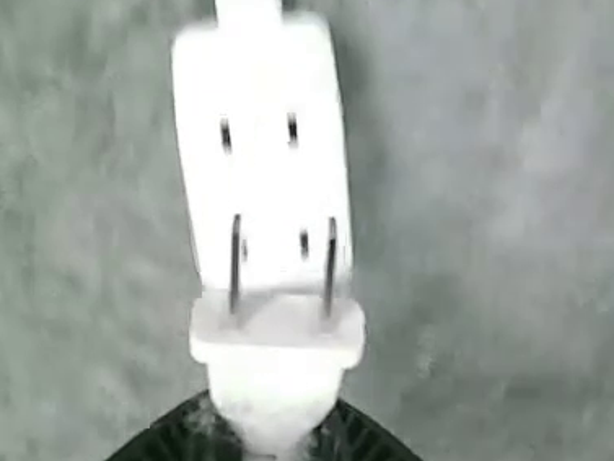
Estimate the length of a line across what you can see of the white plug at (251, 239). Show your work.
Real size ≈ 3.0 cm
Endpoints: (194, 244), (350, 233)
Size in pixels = √((350 - 194)² + (244 - 233)²) = 156 px
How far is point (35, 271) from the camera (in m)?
0.16
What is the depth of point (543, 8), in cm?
14.0
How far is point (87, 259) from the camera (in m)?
0.16
